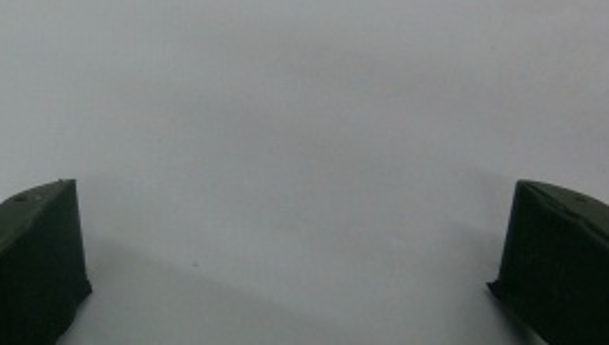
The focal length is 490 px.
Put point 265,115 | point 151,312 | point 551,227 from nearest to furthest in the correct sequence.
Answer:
1. point 551,227
2. point 151,312
3. point 265,115

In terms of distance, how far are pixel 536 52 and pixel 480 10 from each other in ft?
0.066

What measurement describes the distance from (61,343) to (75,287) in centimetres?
3.0

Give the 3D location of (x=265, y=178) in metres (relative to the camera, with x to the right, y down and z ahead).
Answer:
(-0.011, 0.001, 0.128)

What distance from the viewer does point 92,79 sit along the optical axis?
0.442 feet

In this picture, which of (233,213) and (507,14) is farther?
(507,14)

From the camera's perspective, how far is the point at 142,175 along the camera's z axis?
4.97 inches

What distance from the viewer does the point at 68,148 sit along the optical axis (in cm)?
12.7

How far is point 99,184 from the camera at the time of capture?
124mm

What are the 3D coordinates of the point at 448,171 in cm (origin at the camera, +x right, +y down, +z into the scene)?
(3.7, 0.0, 13.1)

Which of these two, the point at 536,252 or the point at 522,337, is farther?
the point at 522,337

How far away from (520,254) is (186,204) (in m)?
0.076

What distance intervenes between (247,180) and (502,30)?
3.40 inches

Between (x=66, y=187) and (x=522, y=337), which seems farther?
(x=522, y=337)

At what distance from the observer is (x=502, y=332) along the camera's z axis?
118mm

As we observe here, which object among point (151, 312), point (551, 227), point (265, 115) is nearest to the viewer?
point (551, 227)

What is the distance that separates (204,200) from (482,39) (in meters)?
0.092

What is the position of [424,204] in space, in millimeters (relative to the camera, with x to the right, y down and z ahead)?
(30, 8, 128)

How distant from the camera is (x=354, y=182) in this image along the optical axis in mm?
129

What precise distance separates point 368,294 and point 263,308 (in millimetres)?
26

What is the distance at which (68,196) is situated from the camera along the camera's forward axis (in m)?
0.086

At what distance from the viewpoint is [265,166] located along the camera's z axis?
129mm

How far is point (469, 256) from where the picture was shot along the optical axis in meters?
0.123
